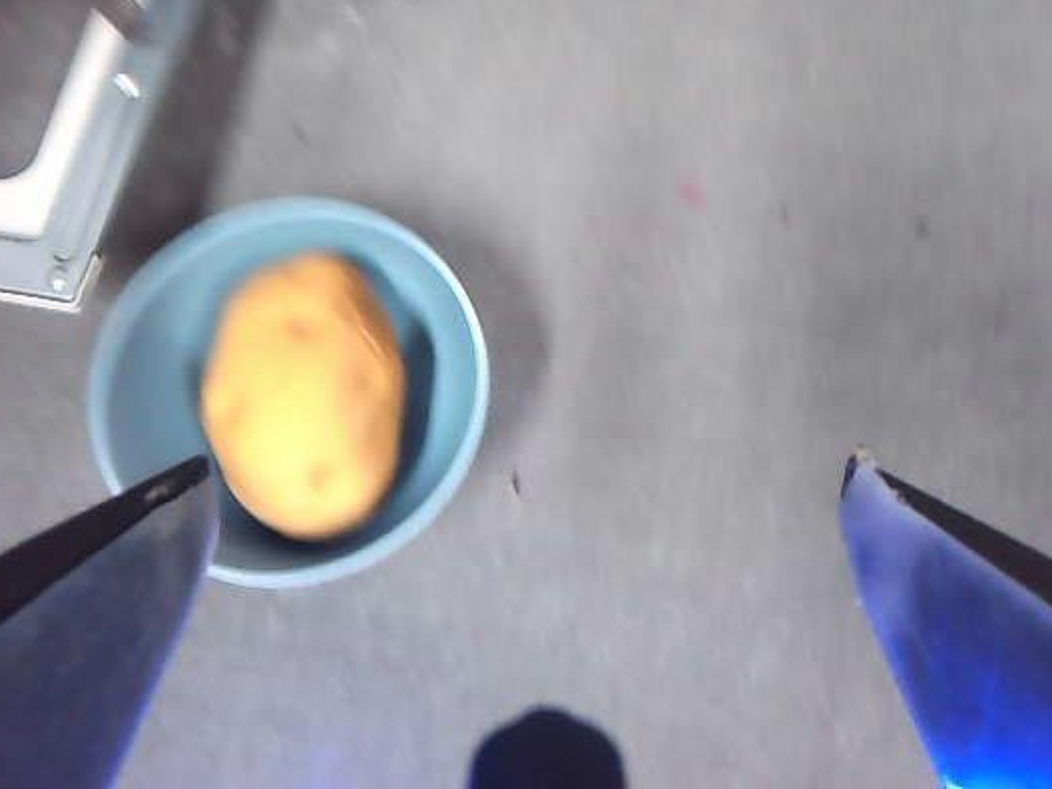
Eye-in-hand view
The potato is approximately 6 cm in width.
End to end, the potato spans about 9 cm.
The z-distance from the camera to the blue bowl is 30 cm.
